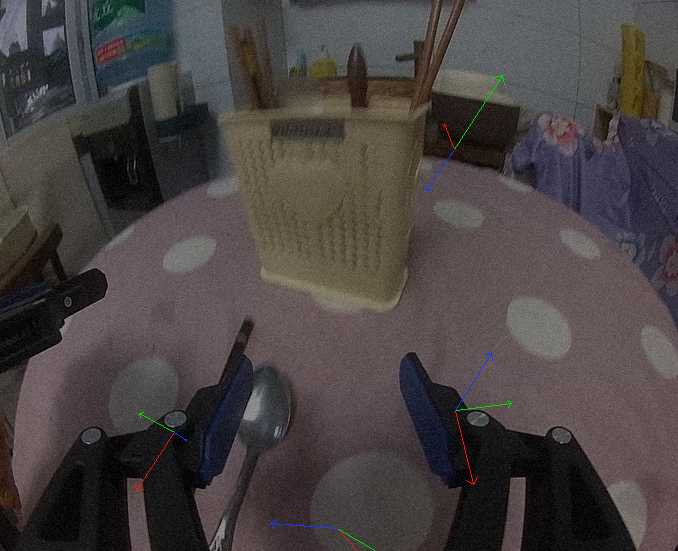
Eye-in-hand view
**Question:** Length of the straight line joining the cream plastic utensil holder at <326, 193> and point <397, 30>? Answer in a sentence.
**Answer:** Between the cream plastic utensil holder at <326, 193> and point <397, 30>, the distance is 1.108m.

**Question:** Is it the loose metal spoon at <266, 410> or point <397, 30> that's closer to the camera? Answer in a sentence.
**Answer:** In the comparison between the loose metal spoon at <266, 410> and point <397, 30>, the closer to the camera is the loose metal spoon at <266, 410>.

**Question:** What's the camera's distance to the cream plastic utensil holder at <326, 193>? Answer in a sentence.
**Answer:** The range from the camera to the cream plastic utensil holder at <326, 193> is 0.200m.

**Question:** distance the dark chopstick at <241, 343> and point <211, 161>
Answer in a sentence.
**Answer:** Taking depth into account, the dark chopstick at <241, 343> and point <211, 161> are 0.978m apart.

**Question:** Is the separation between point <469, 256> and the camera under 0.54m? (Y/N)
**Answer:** Y

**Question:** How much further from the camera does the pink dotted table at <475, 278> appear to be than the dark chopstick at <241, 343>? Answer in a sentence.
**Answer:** Compared with the dark chopstick at <241, 343>, the pink dotted table at <475, 278> is farther from the lens by 0.052m.

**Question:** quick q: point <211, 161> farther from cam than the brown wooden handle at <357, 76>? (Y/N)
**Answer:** Y

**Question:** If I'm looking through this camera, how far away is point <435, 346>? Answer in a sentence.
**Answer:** The distance between the lens and point <435, 346> is 0.220m.

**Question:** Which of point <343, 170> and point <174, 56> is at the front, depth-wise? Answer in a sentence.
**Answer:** Between point <343, 170> and point <174, 56>, the one closer to the camera is point <343, 170>.

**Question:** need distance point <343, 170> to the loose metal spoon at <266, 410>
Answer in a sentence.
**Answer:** As the crow flies, point <343, 170> to the loose metal spoon at <266, 410> is 0.155m.

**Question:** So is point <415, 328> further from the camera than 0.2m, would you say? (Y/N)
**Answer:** Y

